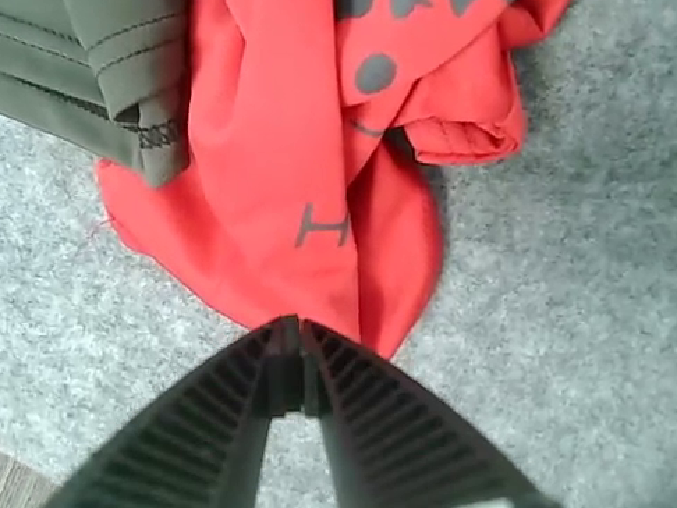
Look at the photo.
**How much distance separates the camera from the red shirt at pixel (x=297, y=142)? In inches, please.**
Around 6.2 in.

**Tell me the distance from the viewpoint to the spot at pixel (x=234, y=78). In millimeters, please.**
165 mm, roughly.

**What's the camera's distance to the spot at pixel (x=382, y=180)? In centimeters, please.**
Its depth is about 18.8 cm.

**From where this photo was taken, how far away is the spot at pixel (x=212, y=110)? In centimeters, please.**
Roughly 16.8 cm.

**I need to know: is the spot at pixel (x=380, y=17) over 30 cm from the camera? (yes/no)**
No

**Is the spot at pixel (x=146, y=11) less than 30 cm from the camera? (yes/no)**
Yes

